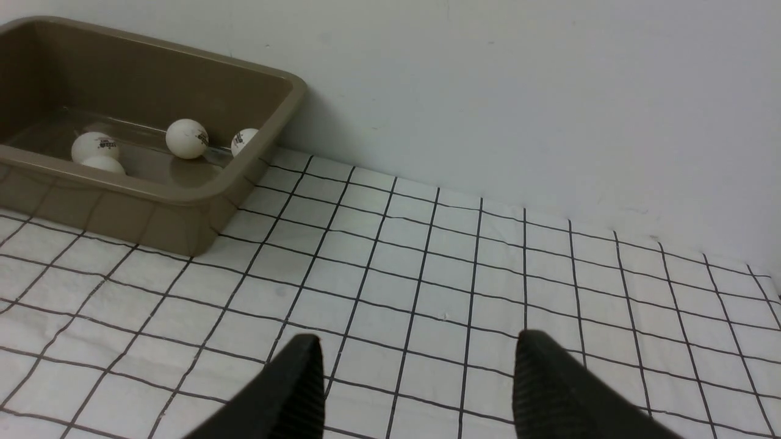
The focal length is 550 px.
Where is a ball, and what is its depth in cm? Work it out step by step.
Pixel: (185, 135)
Opposite edges: (187, 119), (187, 158)
Apparent size = 158 - 119 = 39 px
Real size: about 3.9 cm
Depth = focal length * real size / apparent size = 550 * 3.9 / 39 = 55.0 cm
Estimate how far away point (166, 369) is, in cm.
38.1
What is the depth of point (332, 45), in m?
0.527
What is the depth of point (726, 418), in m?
0.428
